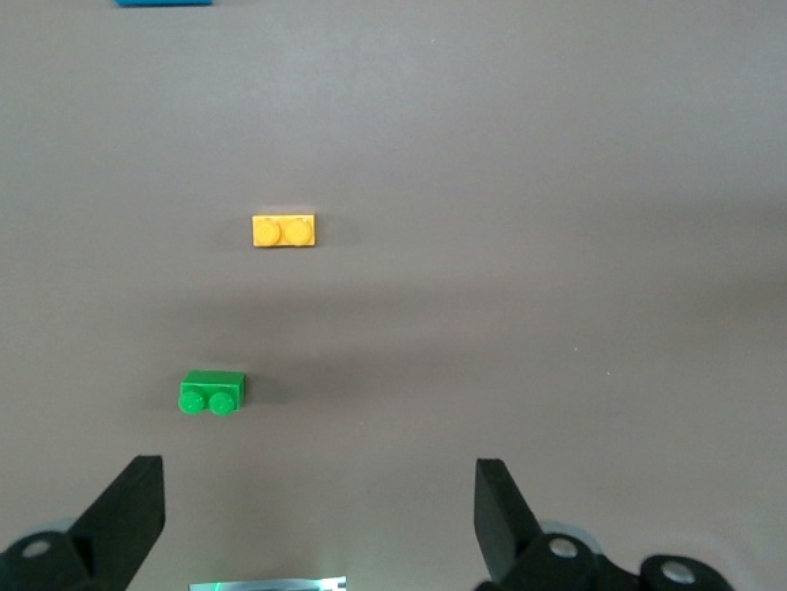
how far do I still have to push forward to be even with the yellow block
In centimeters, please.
~37.4 cm.

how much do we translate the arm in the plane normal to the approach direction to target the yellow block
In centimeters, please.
7.2 cm to the left and 6.9 cm up.

